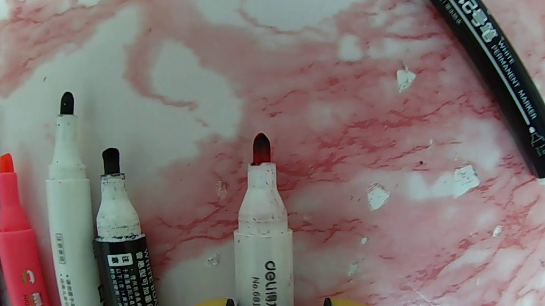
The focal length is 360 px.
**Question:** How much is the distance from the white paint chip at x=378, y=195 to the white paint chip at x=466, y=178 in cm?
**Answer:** 3.1 cm

